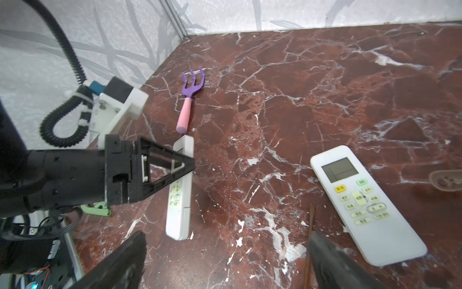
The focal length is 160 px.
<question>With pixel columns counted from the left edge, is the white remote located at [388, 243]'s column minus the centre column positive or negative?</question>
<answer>positive</answer>
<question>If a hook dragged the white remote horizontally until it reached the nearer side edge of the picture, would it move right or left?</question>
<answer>right</answer>
